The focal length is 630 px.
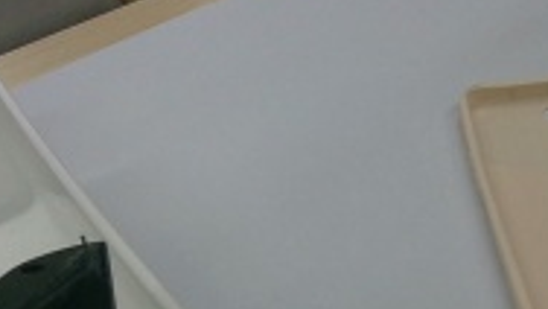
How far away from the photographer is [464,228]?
0.26 meters

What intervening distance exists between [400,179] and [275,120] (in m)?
0.09

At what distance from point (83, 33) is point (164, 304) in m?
0.42

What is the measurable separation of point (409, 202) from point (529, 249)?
5.8 cm

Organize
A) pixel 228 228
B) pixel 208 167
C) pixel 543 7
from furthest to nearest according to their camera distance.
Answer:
pixel 543 7 > pixel 208 167 > pixel 228 228

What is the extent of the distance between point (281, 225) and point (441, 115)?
110 millimetres

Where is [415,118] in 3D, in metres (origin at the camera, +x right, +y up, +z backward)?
(0.075, 0.019, -0.332)

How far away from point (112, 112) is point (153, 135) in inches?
1.57

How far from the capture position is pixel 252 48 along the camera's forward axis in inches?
16.47

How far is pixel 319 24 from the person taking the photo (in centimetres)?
42.9

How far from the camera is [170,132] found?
1.173 feet

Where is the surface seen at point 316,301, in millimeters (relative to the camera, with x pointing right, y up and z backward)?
(17, -58, -246)

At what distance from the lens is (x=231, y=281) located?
26.3 cm

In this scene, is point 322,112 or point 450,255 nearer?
point 450,255

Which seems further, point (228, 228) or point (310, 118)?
point (310, 118)

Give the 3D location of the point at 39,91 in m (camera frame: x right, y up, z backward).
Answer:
(-0.140, 0.037, -0.414)

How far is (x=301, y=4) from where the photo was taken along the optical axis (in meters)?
0.46

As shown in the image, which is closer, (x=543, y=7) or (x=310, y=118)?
(x=310, y=118)

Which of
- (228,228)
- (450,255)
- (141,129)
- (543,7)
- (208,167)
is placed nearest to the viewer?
(450,255)

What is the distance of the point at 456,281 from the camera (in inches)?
9.49

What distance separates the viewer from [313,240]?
0.896 ft

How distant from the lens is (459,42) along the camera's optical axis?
38.5 cm

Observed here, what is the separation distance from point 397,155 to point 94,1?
207.3 cm
